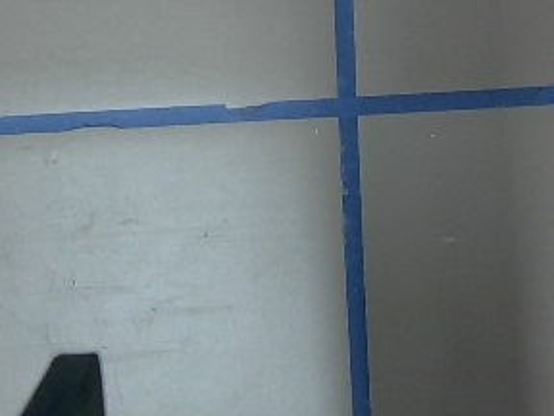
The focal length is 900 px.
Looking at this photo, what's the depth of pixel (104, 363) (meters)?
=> about 0.494 meters
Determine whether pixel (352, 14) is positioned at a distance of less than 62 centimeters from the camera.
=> yes
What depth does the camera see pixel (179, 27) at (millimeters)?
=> about 458 millimeters
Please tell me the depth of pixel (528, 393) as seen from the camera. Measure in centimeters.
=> about 48.9 centimeters
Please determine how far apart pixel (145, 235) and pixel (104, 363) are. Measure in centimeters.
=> about 7.4 centimeters
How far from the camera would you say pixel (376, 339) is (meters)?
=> about 0.486 meters
